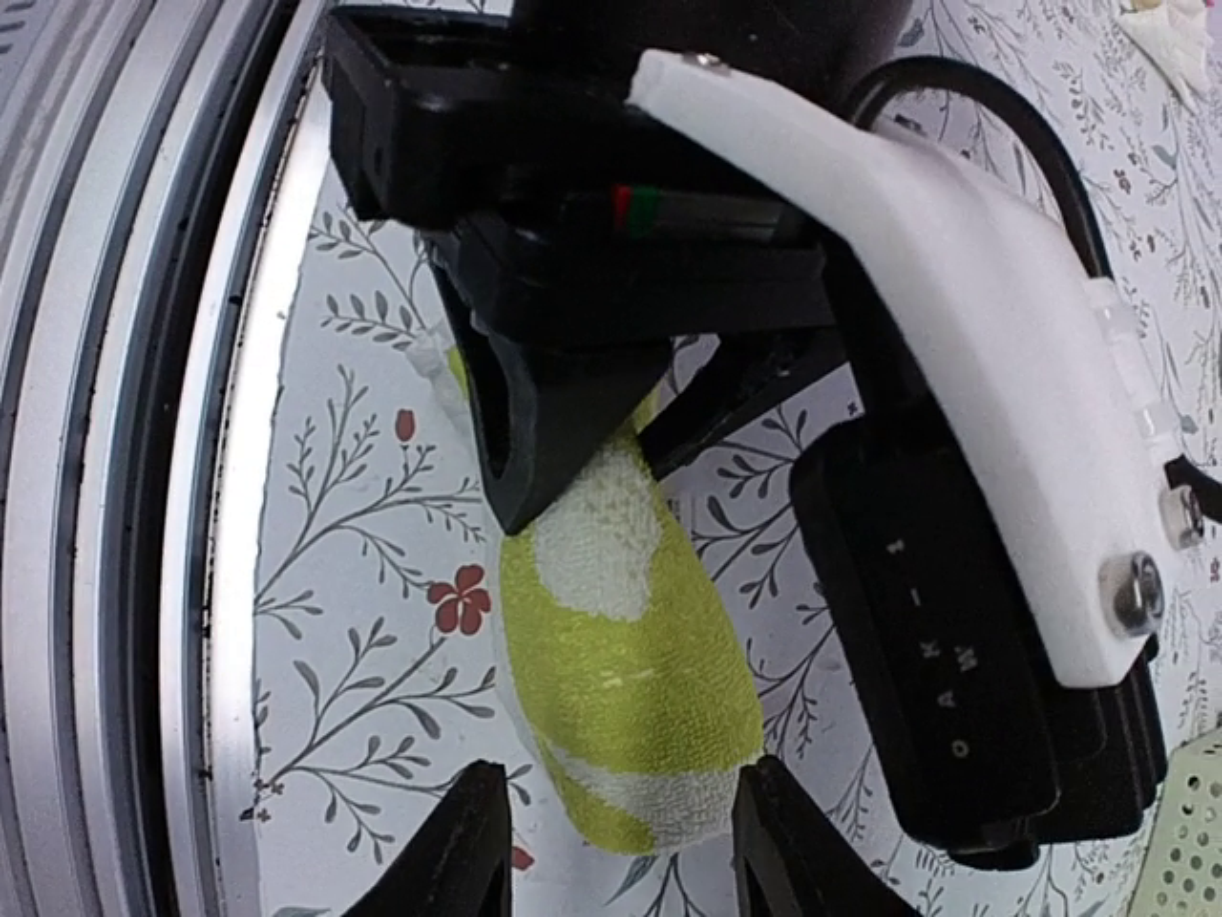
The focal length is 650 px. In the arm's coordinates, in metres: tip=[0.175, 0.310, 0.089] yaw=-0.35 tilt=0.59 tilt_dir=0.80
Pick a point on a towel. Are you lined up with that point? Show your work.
Towel: pixel (631, 698)
Spot straight below the gripper: (584, 731)
Offset right in the picture ≈ 0.009 m
Offset up in the picture ≈ 0.008 m
Picture right, in the arm's axes = (cos(yaw), sin(yaw)) = (cos(-0.35), sin(-0.35)) = (0.939, -0.343)
Picture up, in the arm's axes = (-sin(yaw), cos(yaw)) = (0.343, 0.939)
Move = offset right × picture right + offset up × picture up = 0.009 × (0.939, -0.343) + 0.008 × (0.343, 0.939) = (0.011, 0.004) m
Target = tip + move = (0.175, 0.310) + (0.011, 0.004) = (0.186, 0.314) m
Length of the move = √(0.011² + 0.004²) = 0.012 m
Lined up (within 0.02 m)? 0.012 < 0.02, so yes
